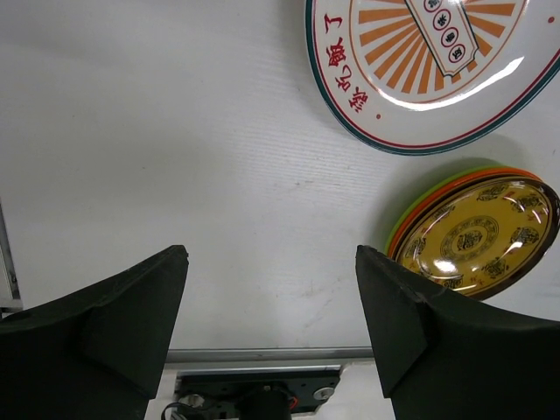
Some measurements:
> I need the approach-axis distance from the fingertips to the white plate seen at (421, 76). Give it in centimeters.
about 13 centimeters
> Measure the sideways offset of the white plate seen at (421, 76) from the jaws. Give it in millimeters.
right 96 millimeters
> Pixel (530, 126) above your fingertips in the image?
yes
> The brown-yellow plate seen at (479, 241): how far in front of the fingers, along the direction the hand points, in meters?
about 0.09 meters
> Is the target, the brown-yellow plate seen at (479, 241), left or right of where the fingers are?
right
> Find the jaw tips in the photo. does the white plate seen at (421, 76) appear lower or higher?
higher
